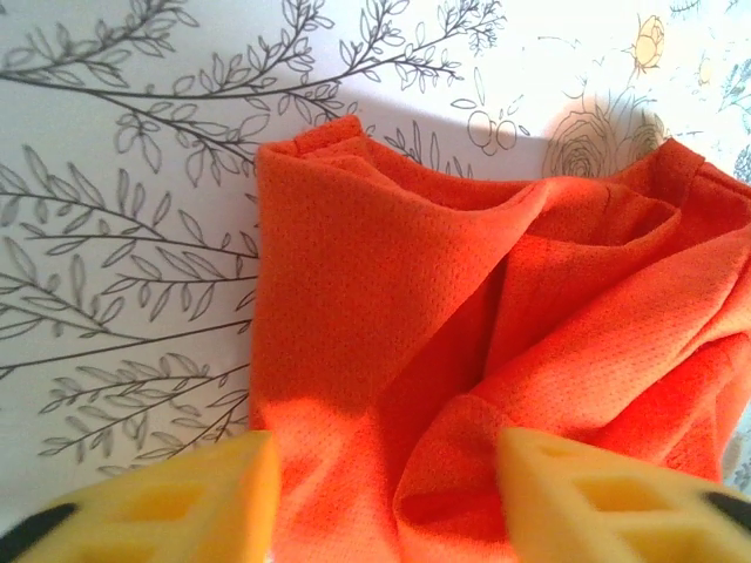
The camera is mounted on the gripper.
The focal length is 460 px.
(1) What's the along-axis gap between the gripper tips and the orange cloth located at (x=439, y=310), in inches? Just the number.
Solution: 0.3
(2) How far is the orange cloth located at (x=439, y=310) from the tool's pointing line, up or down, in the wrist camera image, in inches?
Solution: up: 1.1
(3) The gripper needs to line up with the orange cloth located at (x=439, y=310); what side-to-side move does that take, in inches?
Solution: right: 0.4
